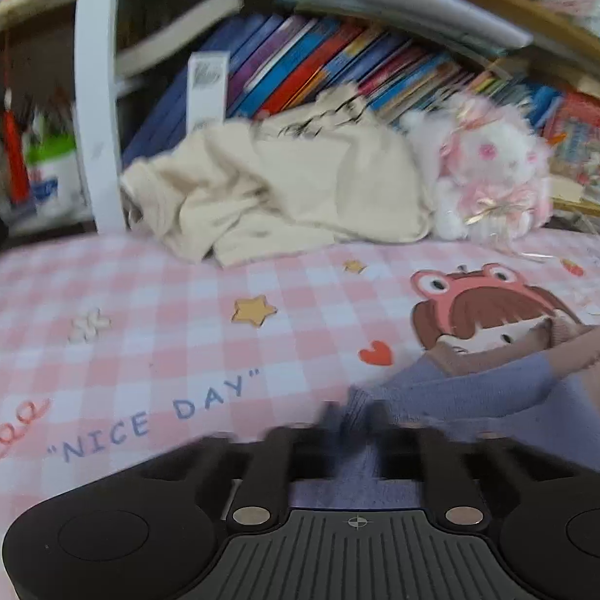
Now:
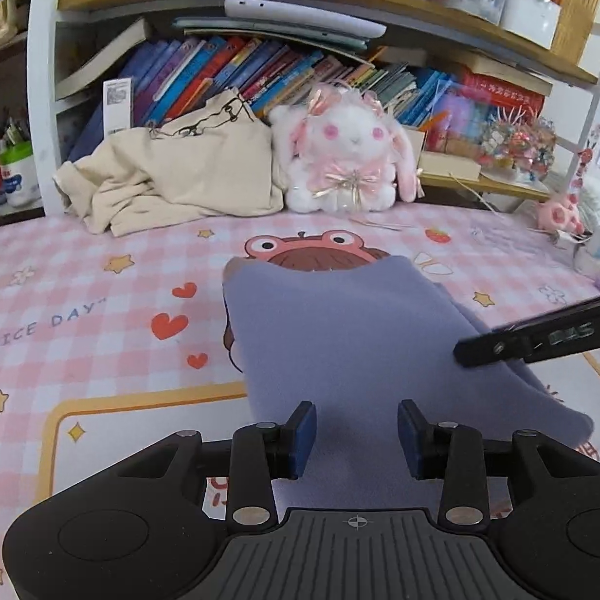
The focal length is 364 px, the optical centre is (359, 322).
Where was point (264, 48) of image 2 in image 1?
[384, 40]
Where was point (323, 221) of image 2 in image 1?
[472, 251]
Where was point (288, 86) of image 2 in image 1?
[410, 87]
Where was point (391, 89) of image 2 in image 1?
[507, 102]
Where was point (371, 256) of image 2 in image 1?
[541, 297]
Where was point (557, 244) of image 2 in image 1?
out of view
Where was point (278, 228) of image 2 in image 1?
[434, 260]
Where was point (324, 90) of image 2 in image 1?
[477, 102]
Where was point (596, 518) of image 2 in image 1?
on the gripper
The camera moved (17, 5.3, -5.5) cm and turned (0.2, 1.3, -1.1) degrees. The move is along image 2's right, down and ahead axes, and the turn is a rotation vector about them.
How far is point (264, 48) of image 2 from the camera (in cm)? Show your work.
Same point in image 1: (384, 40)
Lens distortion: too large to triangulate
Depth: about 41.0 cm
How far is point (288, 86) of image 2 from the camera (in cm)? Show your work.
Same point in image 1: (410, 87)
Lens distortion: too large to triangulate
Depth: about 45.8 cm
